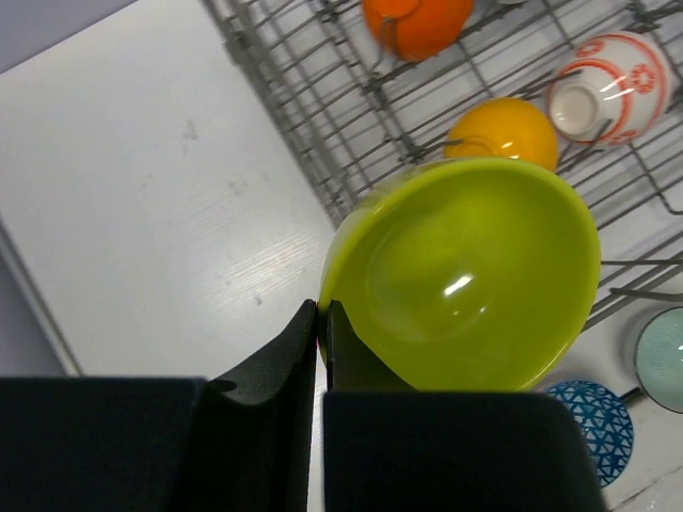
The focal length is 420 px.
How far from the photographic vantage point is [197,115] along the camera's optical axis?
0.494 meters

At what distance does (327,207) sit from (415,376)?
328mm

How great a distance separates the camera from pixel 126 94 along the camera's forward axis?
494mm

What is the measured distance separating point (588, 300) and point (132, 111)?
514 millimetres

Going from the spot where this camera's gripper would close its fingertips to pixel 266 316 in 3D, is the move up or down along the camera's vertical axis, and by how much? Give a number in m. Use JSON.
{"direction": "down", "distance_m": 0.050}

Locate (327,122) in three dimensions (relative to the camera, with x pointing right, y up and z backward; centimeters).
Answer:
(-1.5, 16.1, -49.2)

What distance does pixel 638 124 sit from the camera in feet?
1.282

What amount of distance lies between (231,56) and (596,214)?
1.554ft

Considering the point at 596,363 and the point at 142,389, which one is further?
the point at 596,363

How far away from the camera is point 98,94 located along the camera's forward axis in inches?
19.43

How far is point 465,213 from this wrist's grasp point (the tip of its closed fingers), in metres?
0.076

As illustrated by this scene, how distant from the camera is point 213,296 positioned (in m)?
0.489

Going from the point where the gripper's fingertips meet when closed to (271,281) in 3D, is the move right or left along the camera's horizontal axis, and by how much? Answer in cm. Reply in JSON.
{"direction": "left", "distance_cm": 7.4}

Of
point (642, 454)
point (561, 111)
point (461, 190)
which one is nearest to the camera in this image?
point (461, 190)

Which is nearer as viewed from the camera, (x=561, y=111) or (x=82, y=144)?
(x=561, y=111)

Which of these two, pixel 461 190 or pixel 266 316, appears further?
pixel 266 316

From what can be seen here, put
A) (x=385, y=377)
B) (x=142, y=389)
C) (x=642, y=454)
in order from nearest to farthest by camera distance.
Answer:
1. (x=142, y=389)
2. (x=385, y=377)
3. (x=642, y=454)

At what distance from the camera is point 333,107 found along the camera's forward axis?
49.0 cm

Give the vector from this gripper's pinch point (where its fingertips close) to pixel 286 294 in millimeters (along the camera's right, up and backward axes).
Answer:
(-56, -25, -340)

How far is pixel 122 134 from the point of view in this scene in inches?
19.41

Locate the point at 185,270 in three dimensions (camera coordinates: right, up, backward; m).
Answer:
(-0.182, -0.014, -0.490)

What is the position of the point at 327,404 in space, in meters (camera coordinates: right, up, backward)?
(-0.001, -0.012, -0.034)

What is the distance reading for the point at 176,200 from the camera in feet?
1.614

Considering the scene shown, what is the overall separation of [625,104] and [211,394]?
46.3 centimetres

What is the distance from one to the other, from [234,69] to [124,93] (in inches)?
5.28

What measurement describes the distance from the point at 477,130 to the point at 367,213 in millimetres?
291

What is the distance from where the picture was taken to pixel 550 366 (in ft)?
0.572
